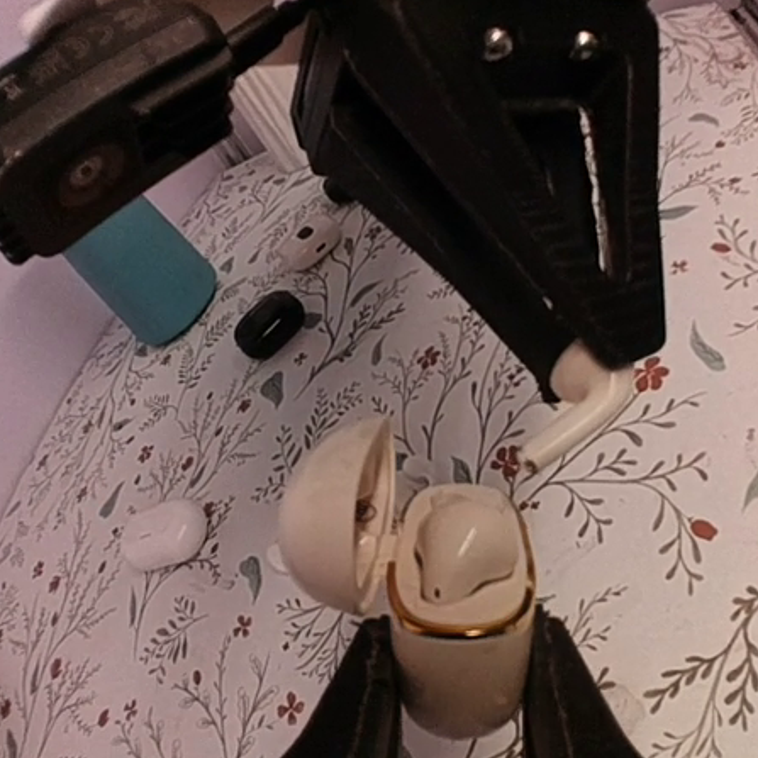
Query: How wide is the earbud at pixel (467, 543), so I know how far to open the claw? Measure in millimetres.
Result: ~15 mm.
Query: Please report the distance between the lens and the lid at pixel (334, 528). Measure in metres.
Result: ~0.074 m.
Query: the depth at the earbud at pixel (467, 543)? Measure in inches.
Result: ~3.1 in.
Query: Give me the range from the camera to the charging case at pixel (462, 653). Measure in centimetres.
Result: ~7.0 cm.
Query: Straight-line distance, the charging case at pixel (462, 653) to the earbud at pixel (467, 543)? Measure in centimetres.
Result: ~1.6 cm.
